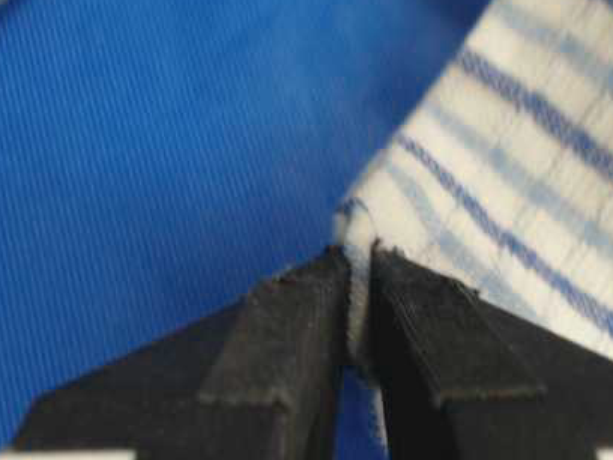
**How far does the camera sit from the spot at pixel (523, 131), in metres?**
0.201 metres

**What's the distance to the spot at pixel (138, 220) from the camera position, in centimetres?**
20.2 centimetres

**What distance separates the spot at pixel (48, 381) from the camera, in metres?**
0.191 metres

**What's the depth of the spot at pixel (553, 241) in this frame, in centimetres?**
19.7 centimetres

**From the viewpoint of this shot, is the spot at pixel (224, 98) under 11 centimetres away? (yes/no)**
No

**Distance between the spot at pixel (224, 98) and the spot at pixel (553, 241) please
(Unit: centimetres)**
7.7 centimetres

